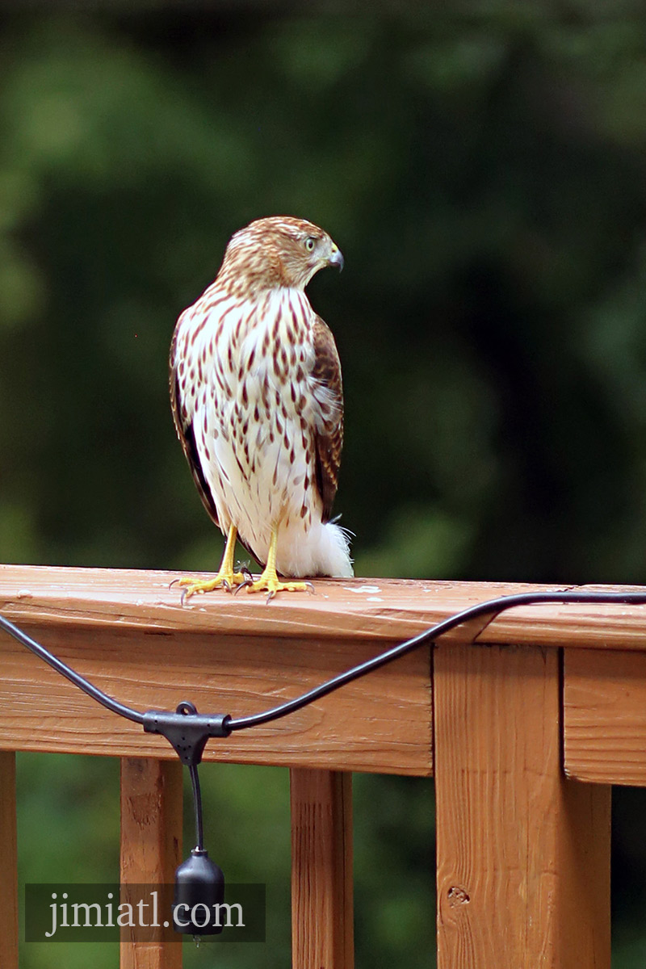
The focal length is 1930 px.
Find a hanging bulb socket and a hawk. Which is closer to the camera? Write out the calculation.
Hanging bulb socket: pixel (198, 895), depth ≈ 119.7 cm
Hawk: pixel (263, 408), depth ≈ 149.2 cm
Comparison: 119.7 < 149.2
Closer to the camera: hanging bulb socket
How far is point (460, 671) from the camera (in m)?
1.177
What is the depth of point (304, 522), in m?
1.561
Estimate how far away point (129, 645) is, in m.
1.250
